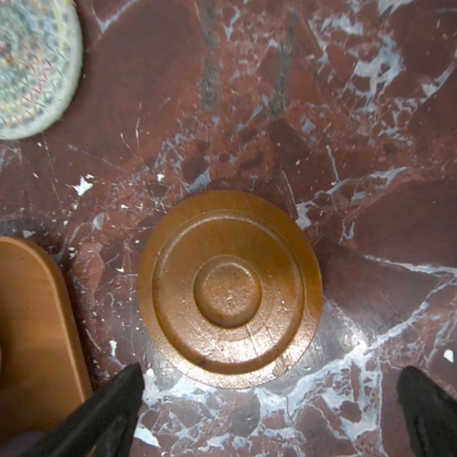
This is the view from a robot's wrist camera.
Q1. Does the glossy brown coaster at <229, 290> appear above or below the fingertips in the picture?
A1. Above.

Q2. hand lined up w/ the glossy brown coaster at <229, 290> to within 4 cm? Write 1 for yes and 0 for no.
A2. 1

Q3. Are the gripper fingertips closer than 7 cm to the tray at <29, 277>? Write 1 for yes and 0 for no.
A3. 0

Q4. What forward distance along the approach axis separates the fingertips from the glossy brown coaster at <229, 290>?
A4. 2.5 in.

